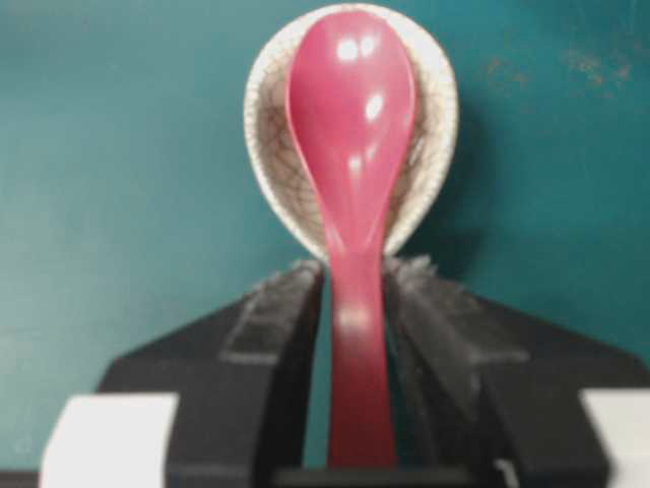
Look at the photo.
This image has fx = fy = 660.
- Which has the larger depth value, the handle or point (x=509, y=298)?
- point (x=509, y=298)
